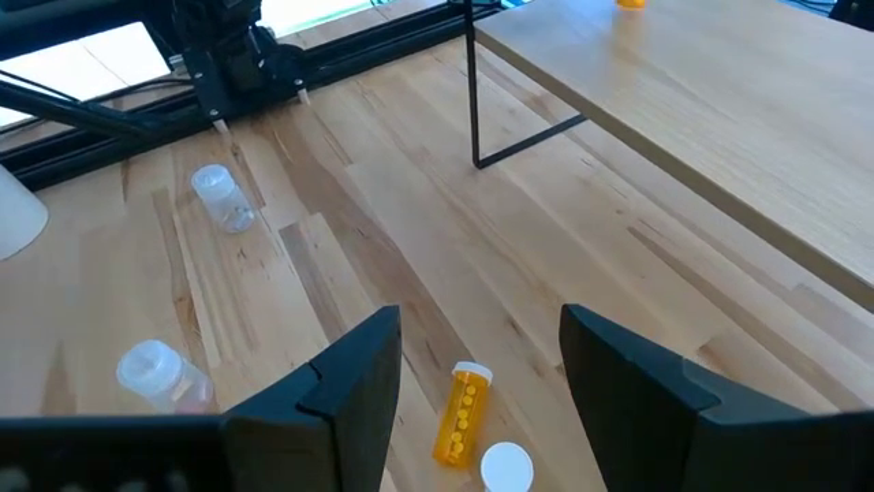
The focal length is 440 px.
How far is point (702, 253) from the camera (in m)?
0.370
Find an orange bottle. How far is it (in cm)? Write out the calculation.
Position in the image: (471, 375)
Opposite edges: (450, 464), (475, 363)
Apparent size = √((475 − 450)² + (464 − 363)²) = 104 px
True size ≈ 6.4 cm
Distance = focal length × true size ÷ apparent size = 440 × 6.4 ÷ 104 = 27.1 cm
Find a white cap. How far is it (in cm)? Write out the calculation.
Position in the image: (505, 466)
Opposite edges: (481, 466), (533, 466)
Apparent size = 533 − 481 = 52 px
True size ≈ 2.6 cm
Distance = focal length × true size ÷ apparent size = 440 × 2.6 ÷ 52 = 22.0 cm
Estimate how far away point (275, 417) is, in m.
0.056
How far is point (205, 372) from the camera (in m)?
0.337
